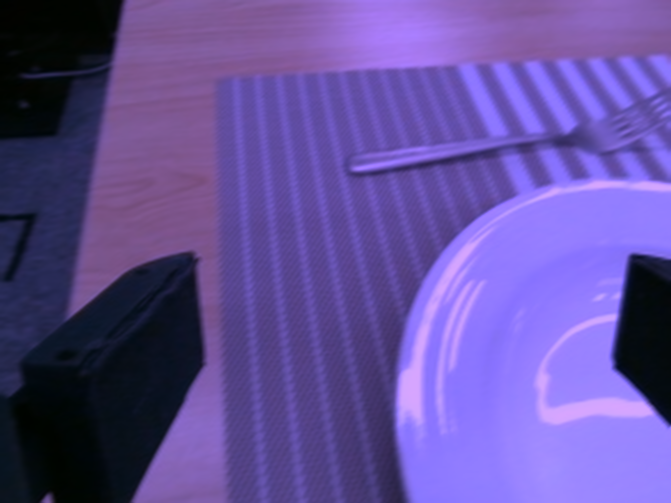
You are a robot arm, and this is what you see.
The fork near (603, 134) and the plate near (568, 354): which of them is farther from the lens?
The fork
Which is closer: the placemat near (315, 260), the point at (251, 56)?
The placemat near (315, 260)
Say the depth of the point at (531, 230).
Approximately 20.0 cm
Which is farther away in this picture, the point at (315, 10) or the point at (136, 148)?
The point at (315, 10)
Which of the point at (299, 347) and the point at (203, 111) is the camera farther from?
The point at (203, 111)
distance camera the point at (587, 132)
Approximately 28.4 cm
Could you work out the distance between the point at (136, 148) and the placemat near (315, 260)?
Approximately 12.2 cm
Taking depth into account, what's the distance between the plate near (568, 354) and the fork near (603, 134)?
Approximately 15.5 cm
